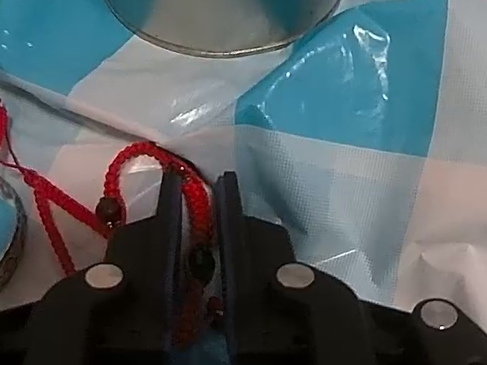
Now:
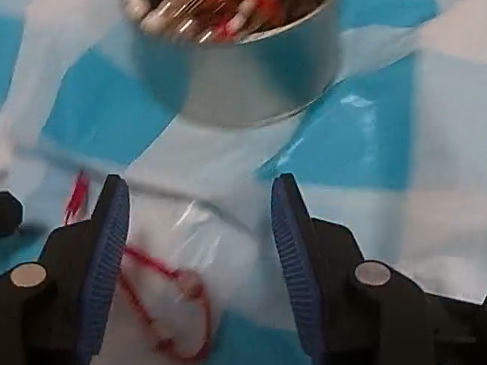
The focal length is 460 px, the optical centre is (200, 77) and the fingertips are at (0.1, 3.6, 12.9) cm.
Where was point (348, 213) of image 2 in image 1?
[341, 177]
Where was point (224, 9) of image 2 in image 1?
out of view
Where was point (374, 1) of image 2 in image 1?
out of view
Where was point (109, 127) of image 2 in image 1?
[51, 41]
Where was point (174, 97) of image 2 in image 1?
[135, 12]
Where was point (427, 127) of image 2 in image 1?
[453, 80]
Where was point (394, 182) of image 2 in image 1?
[405, 144]
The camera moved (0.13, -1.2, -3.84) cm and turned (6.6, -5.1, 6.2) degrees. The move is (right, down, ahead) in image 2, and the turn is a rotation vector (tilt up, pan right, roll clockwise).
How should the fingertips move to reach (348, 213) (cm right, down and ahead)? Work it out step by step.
In image 1: (341, 177)
Lens distortion: large, but it mostly cancels out here
Corrected for the turn = (341, 177) rotated by (-6.6, 5.1, -6.2) degrees = (406, 219)
Parallax in x = 406 - 348 = 58 px
Pixels from centre = 406 - 200 = 206 px
Depth = (focal length · move right - pixels from centre · move ahead) / parallax = (460 · 0.13 - 206 · (-3.84)) / 58 = (59.8 - (-791.04)) / 58 = 850.84 / 58 = 14.7 cm
Right of the camera ≈ 5.1 cm
Down from the camera ≈ 4.7 cm
Offset = (right, down, depth) - fingertips = (5.1, 4.7, 14.7) - (0.1, 3.6, 12.9) = (5.0, 1.1, 1.8) cm
Is that point where the fingertips would close? maybe
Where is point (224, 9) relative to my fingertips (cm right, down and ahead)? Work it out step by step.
In image 1: out of view, so can't triangulate
Estimated depth ≈ 19.6 cm
Right of the camera = (x - centre x) · depth / focal length = (224 - 200) · 19.6 / 460 = 1.0 cm
Down from the camera = (y - centre y) · depth / focal length = (9 - 77) · 19.6 / 460 = -2.9 cm
Offset = (right, down, depth) - fingertips = (1.0, -2.9, 19.6) - (0.1, 3.6, 12.9) = (0.9, -6.5, 6.7) cm
Is that point where the fingertips would close? no
